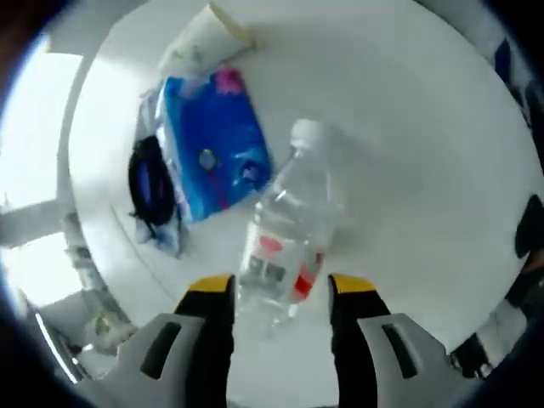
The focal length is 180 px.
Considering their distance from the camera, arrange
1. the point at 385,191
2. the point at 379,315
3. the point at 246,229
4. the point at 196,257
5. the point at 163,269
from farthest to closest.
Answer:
1. the point at 163,269
2. the point at 196,257
3. the point at 246,229
4. the point at 385,191
5. the point at 379,315

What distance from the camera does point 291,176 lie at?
0.110m

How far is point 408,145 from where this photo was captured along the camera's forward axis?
11.4 cm

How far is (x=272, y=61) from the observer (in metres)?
0.133

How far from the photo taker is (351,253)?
14.2 centimetres

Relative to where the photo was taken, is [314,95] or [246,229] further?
[246,229]

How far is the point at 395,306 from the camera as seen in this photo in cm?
13.5

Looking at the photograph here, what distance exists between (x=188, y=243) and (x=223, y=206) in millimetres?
104

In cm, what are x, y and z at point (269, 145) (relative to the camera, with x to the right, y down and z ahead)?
(-0.9, -4.7, 14.9)

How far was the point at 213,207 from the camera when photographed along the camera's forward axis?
128 mm

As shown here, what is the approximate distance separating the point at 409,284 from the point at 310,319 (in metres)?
0.111

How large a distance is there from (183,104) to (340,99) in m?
0.132

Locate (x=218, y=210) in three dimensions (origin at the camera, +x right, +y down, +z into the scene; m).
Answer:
(-0.046, 0.007, 0.133)

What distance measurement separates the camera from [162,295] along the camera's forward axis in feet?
0.825

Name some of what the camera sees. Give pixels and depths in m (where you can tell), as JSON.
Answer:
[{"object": "blue tissue pack", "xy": [212, 140], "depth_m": 0.136}, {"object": "clear plastic water bottle", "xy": [286, 238]}, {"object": "dark cable coil", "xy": [149, 186]}, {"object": "round white table", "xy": [408, 169], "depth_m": 0.117}, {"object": "tipped paper cup", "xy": [205, 39]}]

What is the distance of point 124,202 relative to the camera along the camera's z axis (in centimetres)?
24.3

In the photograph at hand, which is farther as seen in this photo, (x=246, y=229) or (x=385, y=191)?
(x=246, y=229)

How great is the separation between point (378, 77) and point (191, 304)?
0.204 m
